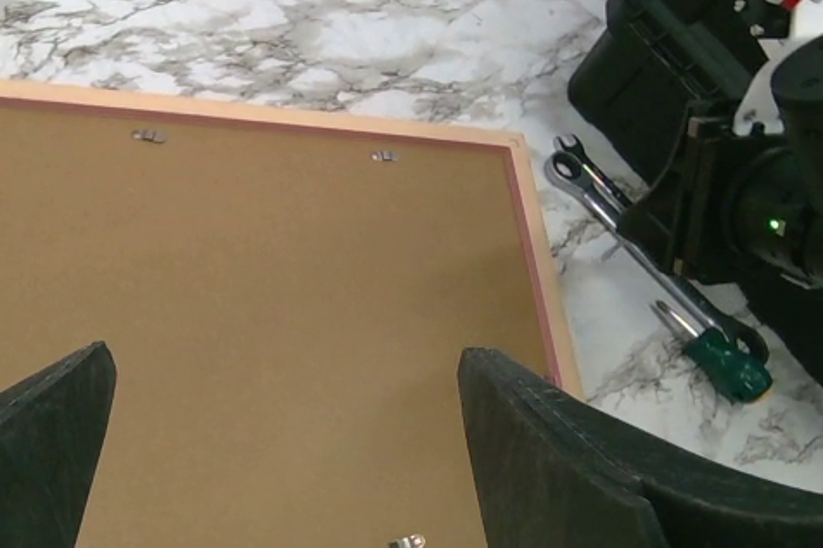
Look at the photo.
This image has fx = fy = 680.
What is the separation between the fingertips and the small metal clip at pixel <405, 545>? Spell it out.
twenty-nine centimetres

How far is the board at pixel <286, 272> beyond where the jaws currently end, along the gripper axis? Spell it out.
twenty-two centimetres

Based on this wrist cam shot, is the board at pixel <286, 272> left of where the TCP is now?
yes

